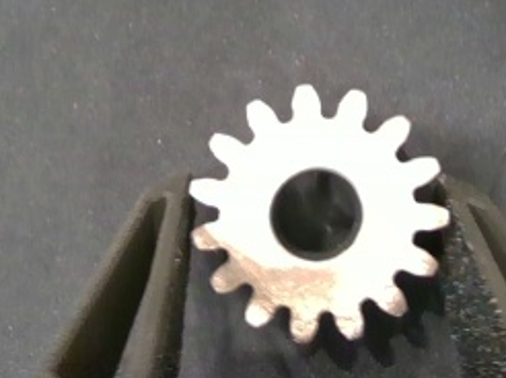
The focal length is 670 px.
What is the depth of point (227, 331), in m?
0.136
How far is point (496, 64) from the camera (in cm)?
12.9
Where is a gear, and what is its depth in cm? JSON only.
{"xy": [307, 276], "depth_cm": 11.0}
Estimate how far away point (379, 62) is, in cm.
13.1
